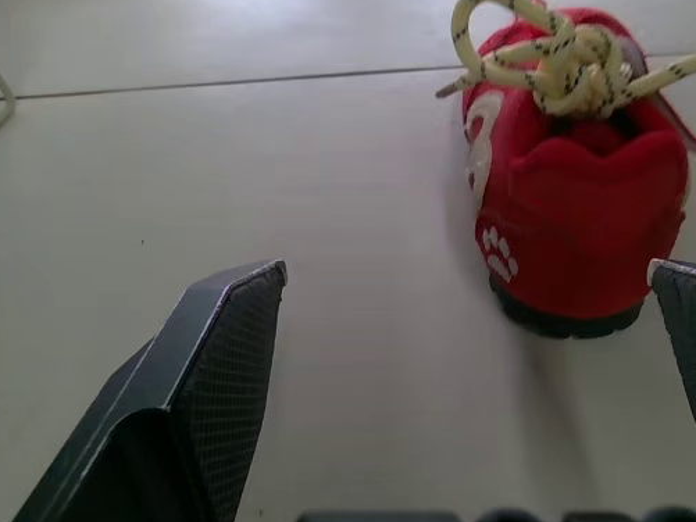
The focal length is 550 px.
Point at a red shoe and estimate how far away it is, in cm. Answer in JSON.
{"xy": [580, 199], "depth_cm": 13.7}
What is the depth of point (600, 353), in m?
0.165
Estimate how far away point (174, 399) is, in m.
0.061
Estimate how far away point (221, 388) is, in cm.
7.0
